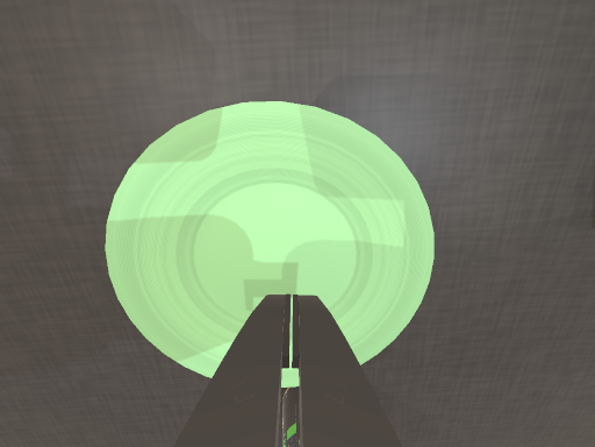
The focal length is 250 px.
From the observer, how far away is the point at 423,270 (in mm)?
119

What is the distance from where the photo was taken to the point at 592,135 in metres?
0.12

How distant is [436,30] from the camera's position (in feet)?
0.33

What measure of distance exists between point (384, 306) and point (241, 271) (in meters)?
0.08

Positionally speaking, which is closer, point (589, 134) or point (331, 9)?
point (331, 9)

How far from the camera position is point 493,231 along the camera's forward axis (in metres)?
0.13

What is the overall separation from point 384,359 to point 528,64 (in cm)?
17.2

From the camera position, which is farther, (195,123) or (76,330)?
(76,330)

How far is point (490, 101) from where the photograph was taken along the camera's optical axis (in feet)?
0.36

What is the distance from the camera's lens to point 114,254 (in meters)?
0.11

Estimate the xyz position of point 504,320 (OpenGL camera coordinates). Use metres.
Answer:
(0.131, -0.061, -0.158)

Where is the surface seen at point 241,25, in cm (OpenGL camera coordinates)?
(-2.2, 7.6, -9.6)

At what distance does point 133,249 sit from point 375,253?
0.373 feet

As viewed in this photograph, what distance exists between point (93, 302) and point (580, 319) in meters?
0.30

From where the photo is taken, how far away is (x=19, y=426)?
0.568 feet

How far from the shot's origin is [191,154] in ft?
0.32

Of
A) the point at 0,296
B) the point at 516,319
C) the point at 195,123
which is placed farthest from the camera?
the point at 516,319
